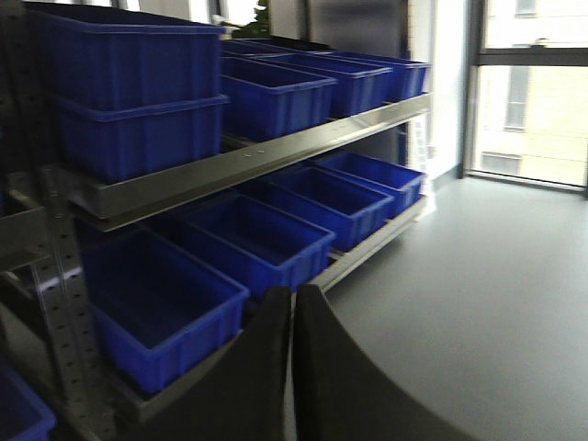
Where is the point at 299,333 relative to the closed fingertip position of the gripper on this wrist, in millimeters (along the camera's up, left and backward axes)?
(3, -2, 24)

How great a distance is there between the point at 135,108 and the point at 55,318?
0.456m

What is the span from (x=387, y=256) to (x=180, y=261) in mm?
1242

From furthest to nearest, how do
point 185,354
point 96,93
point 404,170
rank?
point 404,170
point 185,354
point 96,93

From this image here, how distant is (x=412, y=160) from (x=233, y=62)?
1.575m

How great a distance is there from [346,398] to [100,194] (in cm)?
94.0

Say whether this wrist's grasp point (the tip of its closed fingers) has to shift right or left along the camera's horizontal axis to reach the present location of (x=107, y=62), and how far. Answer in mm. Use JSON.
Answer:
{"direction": "left", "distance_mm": 343}

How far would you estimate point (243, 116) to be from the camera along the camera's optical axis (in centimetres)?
134.6

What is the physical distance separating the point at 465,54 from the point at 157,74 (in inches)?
121.93

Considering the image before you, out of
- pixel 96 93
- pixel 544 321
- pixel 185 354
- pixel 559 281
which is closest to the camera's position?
pixel 96 93

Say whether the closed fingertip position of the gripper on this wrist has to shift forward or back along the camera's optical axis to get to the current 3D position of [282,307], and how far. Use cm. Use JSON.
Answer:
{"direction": "back", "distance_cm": 1.9}

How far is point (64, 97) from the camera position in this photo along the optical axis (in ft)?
2.889

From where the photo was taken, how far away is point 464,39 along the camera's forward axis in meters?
3.389

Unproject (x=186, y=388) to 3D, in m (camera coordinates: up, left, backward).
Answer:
(-0.485, 0.280, -1.213)

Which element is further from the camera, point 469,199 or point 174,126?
point 469,199

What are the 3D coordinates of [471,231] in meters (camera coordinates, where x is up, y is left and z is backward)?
(-0.148, -1.017, -2.571)

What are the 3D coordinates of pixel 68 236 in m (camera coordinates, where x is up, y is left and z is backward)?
(-0.064, 0.462, -0.947)

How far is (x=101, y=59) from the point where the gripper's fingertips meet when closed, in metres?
0.860

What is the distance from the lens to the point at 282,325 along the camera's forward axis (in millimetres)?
93

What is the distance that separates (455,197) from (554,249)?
2.853 feet

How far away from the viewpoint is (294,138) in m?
1.446

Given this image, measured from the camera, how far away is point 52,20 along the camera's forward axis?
0.819 m

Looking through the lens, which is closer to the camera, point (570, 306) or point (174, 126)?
point (174, 126)

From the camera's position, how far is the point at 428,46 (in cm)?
287.7

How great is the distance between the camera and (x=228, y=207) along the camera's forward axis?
182.1 cm

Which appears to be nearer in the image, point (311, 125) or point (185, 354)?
point (185, 354)

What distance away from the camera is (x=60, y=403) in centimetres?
102.0
